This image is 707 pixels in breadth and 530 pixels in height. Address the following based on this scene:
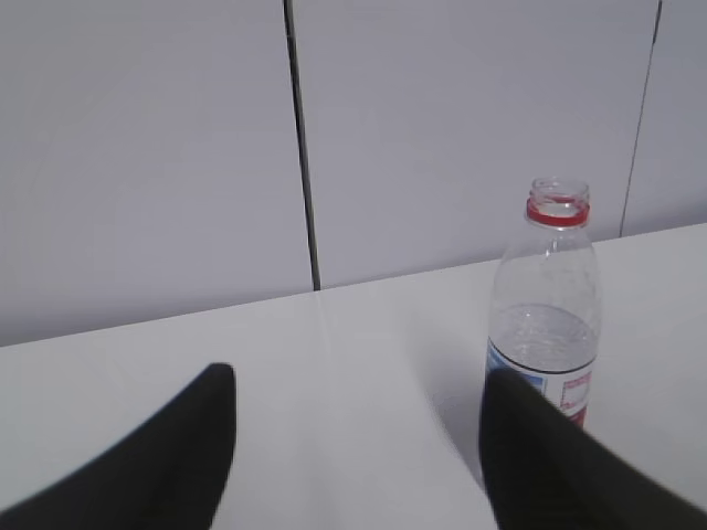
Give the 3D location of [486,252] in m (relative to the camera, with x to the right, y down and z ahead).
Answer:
(0.162, 0.006, 0.662)

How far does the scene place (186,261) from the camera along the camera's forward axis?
0.569m

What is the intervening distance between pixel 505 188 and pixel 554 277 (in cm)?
35.8

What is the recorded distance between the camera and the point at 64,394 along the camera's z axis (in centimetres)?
47.3

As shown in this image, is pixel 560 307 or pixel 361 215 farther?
pixel 361 215

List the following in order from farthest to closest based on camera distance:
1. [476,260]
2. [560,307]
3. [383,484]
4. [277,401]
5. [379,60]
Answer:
[476,260], [379,60], [277,401], [383,484], [560,307]

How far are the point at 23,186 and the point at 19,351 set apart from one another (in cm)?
16.2

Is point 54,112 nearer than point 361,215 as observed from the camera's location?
Yes

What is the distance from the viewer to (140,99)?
485 millimetres

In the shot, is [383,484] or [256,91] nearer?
[383,484]

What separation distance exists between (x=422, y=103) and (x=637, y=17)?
0.804 ft

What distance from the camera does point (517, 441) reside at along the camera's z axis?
97 mm

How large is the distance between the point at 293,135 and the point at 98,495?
1.589ft

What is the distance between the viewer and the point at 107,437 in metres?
0.427

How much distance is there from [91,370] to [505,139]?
0.477m

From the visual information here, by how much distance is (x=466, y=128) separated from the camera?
57.9cm

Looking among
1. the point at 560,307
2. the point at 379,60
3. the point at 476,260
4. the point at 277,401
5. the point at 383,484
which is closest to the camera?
the point at 560,307

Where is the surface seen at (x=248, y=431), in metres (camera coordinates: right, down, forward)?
(-0.082, 0.144, 0.427)

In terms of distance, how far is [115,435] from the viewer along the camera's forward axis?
0.430 m

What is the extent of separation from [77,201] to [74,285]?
9.2cm

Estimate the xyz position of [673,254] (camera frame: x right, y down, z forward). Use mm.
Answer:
(375, 9, 644)

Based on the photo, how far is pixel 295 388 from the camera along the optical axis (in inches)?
18.44

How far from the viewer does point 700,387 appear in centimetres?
44.6
